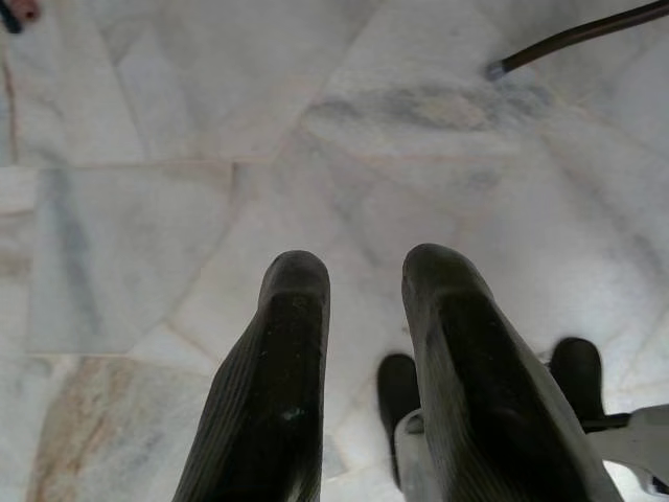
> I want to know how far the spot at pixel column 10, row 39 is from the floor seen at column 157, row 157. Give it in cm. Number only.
40.3
